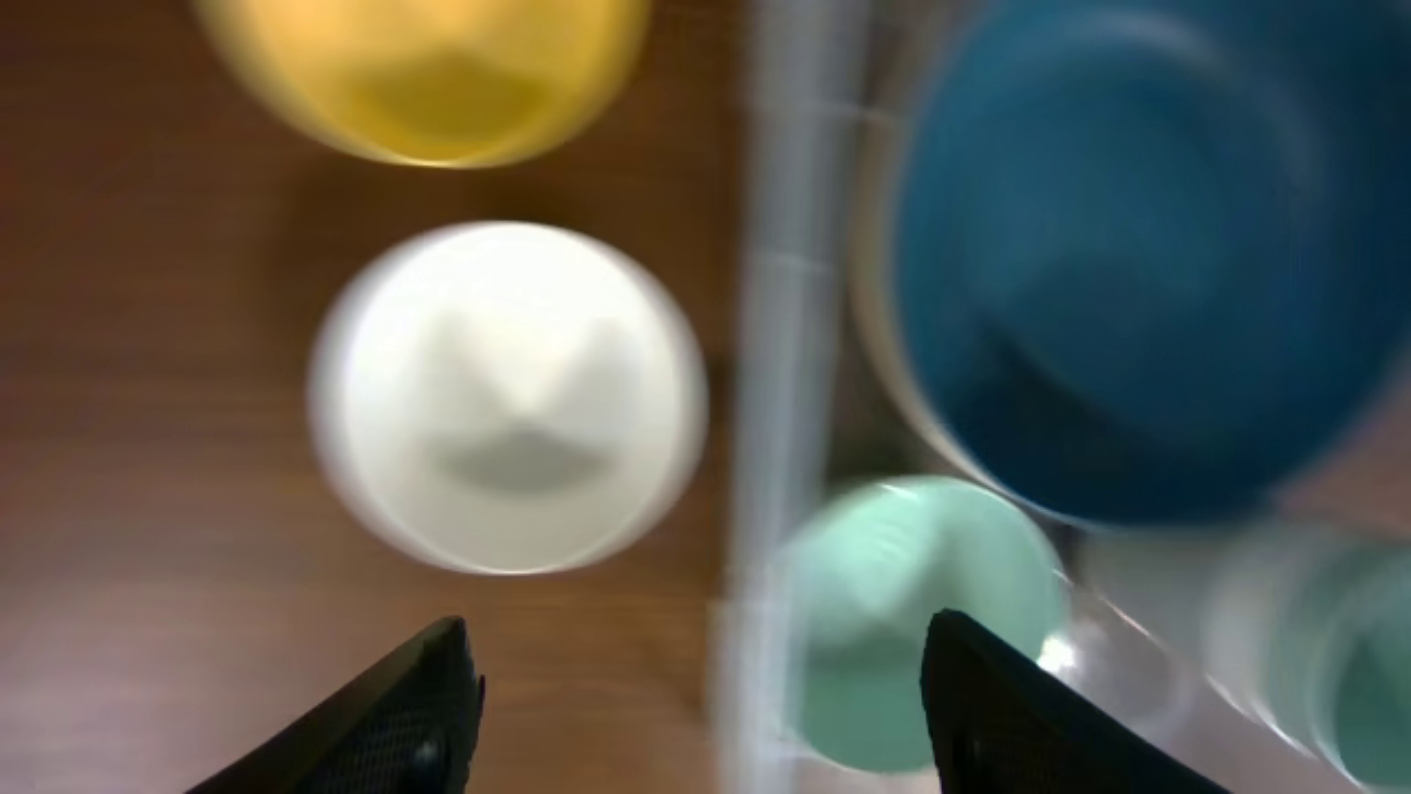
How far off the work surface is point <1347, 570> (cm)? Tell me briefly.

It's 11.3cm up.

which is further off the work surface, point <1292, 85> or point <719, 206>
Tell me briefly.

It's point <1292, 85>.

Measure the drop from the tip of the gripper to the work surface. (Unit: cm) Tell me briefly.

The drop is 20.0cm.

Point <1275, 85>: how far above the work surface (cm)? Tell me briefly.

It's 4.3cm up.

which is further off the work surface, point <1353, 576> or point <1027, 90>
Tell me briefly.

It's point <1353, 576>.

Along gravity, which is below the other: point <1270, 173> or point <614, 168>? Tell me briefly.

It's point <614, 168>.

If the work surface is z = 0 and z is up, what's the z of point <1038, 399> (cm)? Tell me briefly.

Its height is 2.7cm.

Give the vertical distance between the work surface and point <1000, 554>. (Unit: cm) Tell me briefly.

Its height is 2.7cm.

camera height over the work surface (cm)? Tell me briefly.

It's 28.7cm up.

